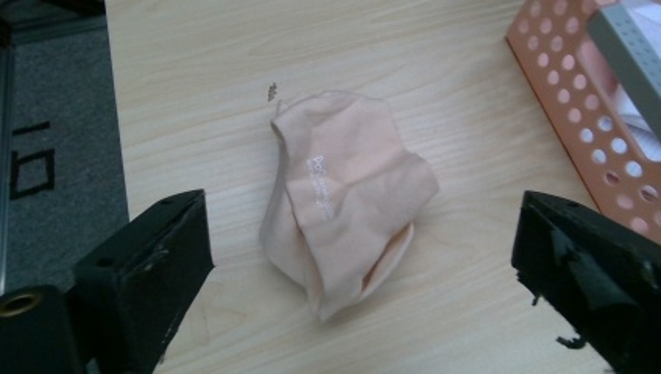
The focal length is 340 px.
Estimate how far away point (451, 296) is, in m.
0.20
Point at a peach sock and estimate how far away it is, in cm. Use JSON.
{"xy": [343, 194], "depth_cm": 18.9}
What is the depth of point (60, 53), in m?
1.04
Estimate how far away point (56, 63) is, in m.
1.03
